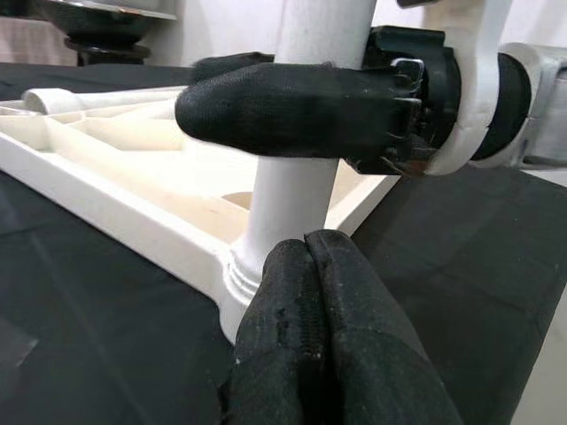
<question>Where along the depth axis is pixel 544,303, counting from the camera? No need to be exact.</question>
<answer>283 mm.</answer>
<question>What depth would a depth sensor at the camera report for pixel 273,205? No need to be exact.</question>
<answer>154 mm.</answer>
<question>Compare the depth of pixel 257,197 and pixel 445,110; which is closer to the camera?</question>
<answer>Pixel 445,110.</answer>
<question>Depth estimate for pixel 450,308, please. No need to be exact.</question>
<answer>255 mm.</answer>
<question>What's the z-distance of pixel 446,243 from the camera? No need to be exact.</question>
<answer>338 mm.</answer>
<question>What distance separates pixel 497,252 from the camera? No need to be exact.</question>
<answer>339 mm.</answer>
